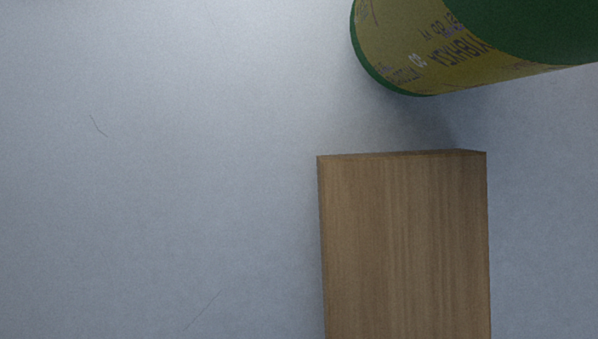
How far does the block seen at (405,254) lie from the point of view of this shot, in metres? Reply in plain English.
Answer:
The z-distance from the camera to the block seen at (405,254) is 0.162 m.
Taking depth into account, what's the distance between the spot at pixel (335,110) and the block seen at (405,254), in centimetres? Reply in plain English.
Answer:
In the real scene, the spot at pixel (335,110) and the block seen at (405,254) are separated by 5.9 cm, point to point.
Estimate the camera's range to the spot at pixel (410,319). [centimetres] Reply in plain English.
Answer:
The spot at pixel (410,319) appears at a camera distance of 16.4 cm.
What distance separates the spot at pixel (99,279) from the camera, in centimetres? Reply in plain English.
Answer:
Along the camera's viewing axis, the spot at pixel (99,279) is 18.9 cm out.
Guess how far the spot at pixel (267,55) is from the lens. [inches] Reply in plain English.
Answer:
The range from the camera to the spot at pixel (267,55) is 7.2 in.
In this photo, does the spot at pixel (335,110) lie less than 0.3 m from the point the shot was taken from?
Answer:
Yes.
